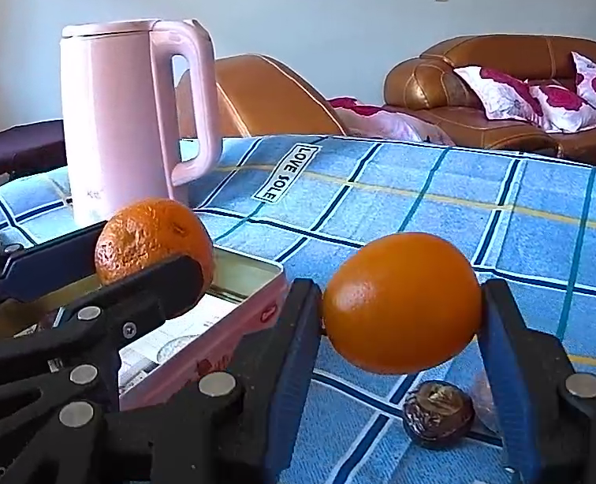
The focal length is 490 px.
Prompt: Estimate the camera's range to the spot at pixel 434,20.
a. 4.92 m b. 9.44 m c. 2.56 m
Response: c

Prompt: What's the depth to the spot at pixel 456,27?
a. 4.73 m b. 2.62 m
Response: b

Prompt: Can you estimate how far the spot at pixel 270,126 is from the spot at pixel 316,188?
a. 0.36 m b. 0.77 m
Response: b

Prompt: depth of the spot at pixel 485,437
a. 0.16 m b. 0.23 m c. 0.08 m d. 0.11 m
Response: b

